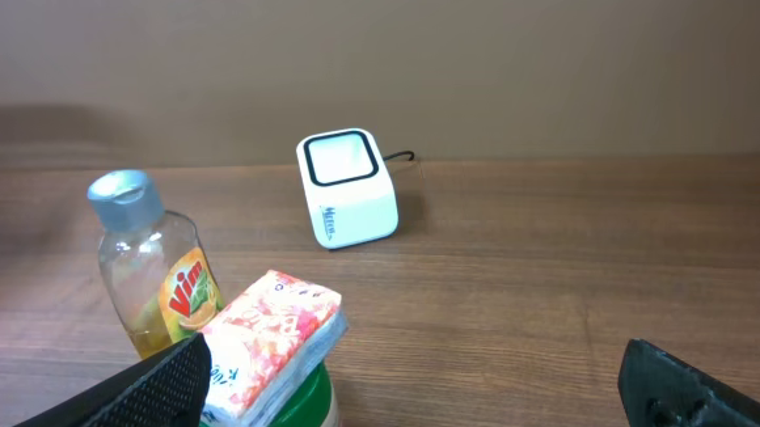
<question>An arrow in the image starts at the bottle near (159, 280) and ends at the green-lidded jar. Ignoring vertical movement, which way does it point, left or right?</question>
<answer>right</answer>
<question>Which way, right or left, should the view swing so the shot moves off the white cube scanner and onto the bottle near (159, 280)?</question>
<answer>left</answer>
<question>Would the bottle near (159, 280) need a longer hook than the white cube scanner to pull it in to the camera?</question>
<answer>no</answer>
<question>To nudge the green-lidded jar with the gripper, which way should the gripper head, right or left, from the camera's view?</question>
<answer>left</answer>
